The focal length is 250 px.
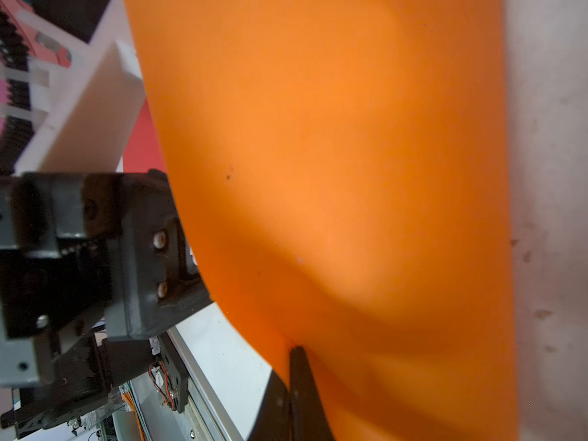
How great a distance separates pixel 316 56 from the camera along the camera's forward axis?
6.5cm

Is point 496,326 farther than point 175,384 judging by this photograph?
No

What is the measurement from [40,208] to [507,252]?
0.499 feet

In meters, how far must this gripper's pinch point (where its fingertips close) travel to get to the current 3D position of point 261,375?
0.115

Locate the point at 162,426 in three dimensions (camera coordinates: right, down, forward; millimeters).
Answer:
(-231, 338, 438)

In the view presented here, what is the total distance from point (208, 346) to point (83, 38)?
244 mm

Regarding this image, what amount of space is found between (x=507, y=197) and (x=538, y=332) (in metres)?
0.039

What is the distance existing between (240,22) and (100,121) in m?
0.081

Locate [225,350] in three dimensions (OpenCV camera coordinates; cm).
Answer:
(-6.3, 11.1, 22.8)

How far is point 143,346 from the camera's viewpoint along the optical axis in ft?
1.135

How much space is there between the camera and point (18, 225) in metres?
0.080

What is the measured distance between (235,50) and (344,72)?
3.5cm

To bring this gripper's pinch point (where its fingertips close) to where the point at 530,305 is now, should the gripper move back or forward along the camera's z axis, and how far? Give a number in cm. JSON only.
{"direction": "back", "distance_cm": 2.3}

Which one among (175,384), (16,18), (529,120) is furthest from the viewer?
(175,384)

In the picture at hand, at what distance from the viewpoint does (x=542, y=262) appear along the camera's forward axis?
0.225 ft

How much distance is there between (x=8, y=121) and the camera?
0.102 m

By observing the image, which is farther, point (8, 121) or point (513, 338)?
point (8, 121)

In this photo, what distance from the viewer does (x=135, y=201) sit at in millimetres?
102

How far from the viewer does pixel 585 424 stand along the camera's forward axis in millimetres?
68

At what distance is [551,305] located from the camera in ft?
0.226

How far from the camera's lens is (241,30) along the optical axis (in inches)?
2.80

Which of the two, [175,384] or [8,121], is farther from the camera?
[175,384]

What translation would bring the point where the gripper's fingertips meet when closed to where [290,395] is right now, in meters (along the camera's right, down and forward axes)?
(-0.003, -0.004, -0.025)

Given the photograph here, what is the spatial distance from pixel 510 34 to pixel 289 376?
10.9cm

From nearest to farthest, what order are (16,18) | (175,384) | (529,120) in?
(529,120)
(16,18)
(175,384)

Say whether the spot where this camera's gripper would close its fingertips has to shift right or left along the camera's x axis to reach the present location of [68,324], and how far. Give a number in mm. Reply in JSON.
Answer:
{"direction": "left", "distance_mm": 88}

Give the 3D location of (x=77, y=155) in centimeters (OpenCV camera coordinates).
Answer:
(-9.4, -2.6, 10.8)
